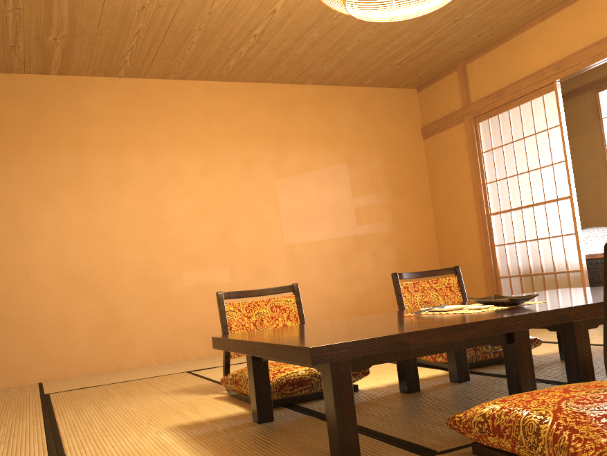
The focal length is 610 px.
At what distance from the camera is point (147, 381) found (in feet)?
13.6

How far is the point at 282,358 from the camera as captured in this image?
1.87 m

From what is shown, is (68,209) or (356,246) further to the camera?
(356,246)

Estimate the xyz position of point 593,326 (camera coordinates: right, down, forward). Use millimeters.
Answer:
(1085, 369, 2298)

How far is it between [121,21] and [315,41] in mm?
1565

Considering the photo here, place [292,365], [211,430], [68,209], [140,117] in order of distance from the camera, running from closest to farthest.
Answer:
[211,430] → [292,365] → [68,209] → [140,117]

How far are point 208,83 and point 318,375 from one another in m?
3.64

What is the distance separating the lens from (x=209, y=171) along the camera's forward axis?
5.58 metres

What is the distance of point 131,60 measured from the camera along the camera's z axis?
5.02m

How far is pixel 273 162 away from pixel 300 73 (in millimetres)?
867

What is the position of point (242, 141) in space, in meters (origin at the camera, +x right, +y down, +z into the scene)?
(-0.57, -0.81, 5.75)

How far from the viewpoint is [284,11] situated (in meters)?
4.45

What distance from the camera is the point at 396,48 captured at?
541 centimetres

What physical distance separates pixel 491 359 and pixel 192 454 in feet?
5.97

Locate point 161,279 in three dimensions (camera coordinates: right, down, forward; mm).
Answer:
(-1224, 445, 5276)

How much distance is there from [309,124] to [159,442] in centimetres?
423

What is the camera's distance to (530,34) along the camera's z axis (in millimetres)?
5180

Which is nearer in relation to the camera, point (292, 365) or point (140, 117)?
point (292, 365)

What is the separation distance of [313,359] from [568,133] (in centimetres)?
622

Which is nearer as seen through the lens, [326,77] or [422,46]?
[422,46]

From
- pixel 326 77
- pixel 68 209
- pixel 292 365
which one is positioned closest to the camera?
pixel 292 365

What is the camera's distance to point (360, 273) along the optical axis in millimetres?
6079

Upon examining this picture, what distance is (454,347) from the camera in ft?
6.66
